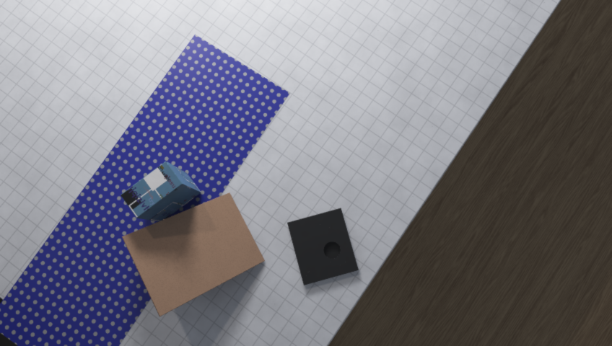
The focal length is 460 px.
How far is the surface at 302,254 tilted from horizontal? approximately 0 degrees
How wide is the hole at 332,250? approximately 2.9cm
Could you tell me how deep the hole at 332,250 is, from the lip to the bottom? approximately 0.8cm
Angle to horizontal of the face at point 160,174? approximately 0 degrees
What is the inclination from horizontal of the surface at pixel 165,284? approximately 30 degrees
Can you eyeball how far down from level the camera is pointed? approximately 81 degrees
